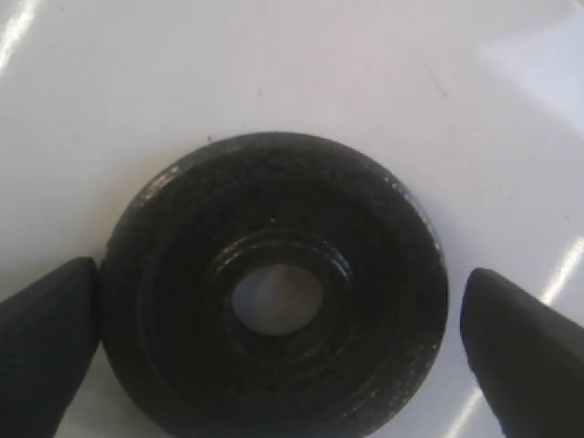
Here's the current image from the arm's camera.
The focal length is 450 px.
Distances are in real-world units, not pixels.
I'm wondering how far the spot at pixel column 505, row 399 is from the spot at pixel column 22, row 340. Answer: Around 91 millimeters
The spot at pixel column 88, row 101 — depth? Answer: Around 118 millimeters
Given the spot at pixel column 131, row 332 and the spot at pixel column 32, row 377, return the one farther from the camera. Answer: The spot at pixel column 131, row 332
depth of the spot at pixel column 22, row 340 Answer: Around 81 millimeters
At what distance from the camera does the spot at pixel column 494, row 335 appear? Answer: Around 97 millimeters
So how far is the spot at pixel column 521, row 366 from the spot at pixel column 32, row 377? Answer: Around 86 millimeters
What distance separates the spot at pixel column 505, row 399 from the camera? Answer: Around 88 millimeters
